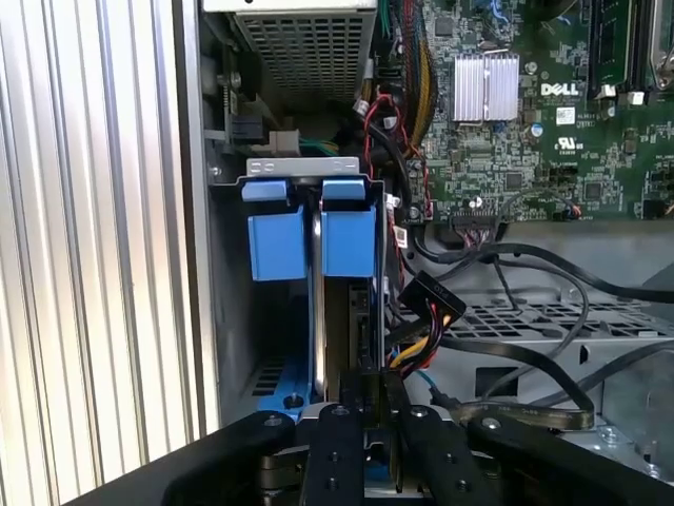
Looking through the camera, the point at (135, 341) is about 32.7 cm away.
The point at (336, 416) has a depth from the camera of 10.4 cm.
The point at (544, 39) is at a depth of 28.7 cm.
The distance between the lens and the point at (494, 294) is 32.1 cm.
Measured point to point, the point at (336, 416) and the point at (449, 359) are 14.4 cm apart.
distance from the point at (544, 39) to the point at (494, 294) is roughly 18.5 cm
As the crow flies, the point at (135, 341) to the point at (100, 381) is 4.4 cm.
